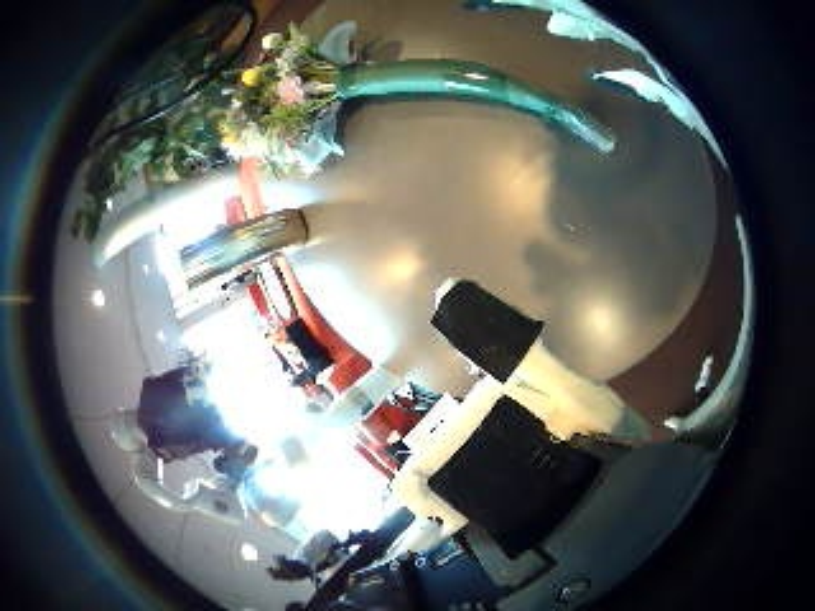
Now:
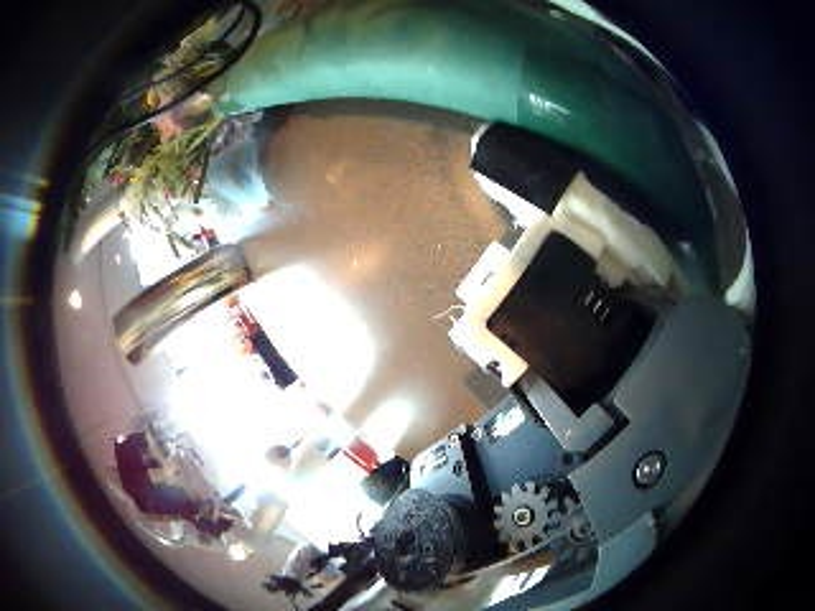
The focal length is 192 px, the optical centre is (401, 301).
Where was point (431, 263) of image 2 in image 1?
[442, 145]
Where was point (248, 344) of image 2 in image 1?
[283, 334]
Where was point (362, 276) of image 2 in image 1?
[410, 168]
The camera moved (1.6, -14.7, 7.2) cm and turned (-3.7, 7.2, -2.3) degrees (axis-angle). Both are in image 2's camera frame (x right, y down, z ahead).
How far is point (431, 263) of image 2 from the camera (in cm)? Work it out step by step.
In image 1: (442, 145)
Lens distortion: too large to triangulate
Estimated depth ≈ 7.8 cm
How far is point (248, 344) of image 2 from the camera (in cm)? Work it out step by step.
In image 1: (283, 334)
Lens distortion: too large to triangulate
Estimated depth ≈ 91.7 cm
